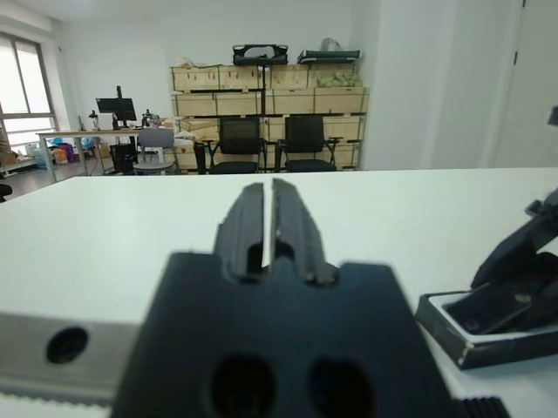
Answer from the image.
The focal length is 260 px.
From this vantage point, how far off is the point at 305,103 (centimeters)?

287.3 cm

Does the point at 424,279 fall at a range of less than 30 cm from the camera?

Yes

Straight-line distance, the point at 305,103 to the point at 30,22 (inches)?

168.1 in

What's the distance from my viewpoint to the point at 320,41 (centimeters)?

298.5 cm

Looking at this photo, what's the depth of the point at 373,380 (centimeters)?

3.9 cm

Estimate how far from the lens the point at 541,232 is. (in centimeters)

17.5 cm

